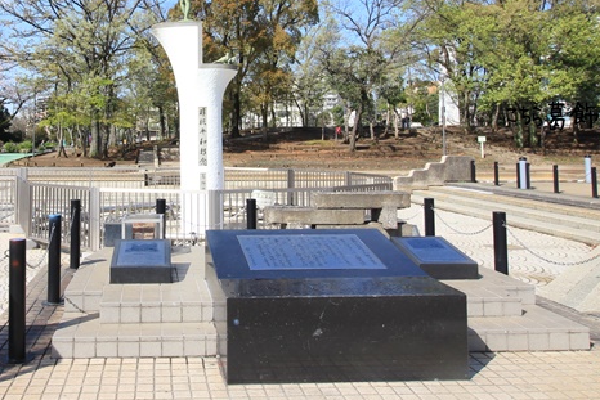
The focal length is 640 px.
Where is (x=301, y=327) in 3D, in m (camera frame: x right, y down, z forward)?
(-0.02, 0.99, 5.35)

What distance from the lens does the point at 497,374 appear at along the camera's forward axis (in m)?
5.89

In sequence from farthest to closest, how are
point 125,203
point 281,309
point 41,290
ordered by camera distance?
point 125,203
point 41,290
point 281,309

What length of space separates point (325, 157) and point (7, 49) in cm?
2040

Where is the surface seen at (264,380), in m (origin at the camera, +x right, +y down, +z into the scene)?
(-0.31, 1.40, 5.33)

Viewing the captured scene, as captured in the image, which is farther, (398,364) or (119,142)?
(119,142)

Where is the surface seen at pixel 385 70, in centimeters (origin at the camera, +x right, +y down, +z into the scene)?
(541, -852, 4263)

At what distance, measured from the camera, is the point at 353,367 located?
547 centimetres

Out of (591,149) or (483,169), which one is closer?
(483,169)

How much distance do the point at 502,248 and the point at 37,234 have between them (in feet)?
28.8

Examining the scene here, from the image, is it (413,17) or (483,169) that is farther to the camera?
(413,17)

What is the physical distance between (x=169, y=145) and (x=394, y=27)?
17493 millimetres

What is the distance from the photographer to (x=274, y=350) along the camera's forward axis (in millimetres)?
5327

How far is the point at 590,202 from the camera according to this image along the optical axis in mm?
18822

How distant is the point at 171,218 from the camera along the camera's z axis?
13.4 meters

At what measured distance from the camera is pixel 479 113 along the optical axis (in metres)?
58.4

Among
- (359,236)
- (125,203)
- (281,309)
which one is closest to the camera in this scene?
(281,309)

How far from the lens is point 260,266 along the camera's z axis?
5881mm

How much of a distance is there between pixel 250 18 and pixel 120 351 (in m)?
39.9

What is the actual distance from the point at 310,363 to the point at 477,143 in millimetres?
40154

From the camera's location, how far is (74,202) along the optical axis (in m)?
9.92

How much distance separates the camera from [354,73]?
140ft

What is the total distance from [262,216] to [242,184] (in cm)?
1123
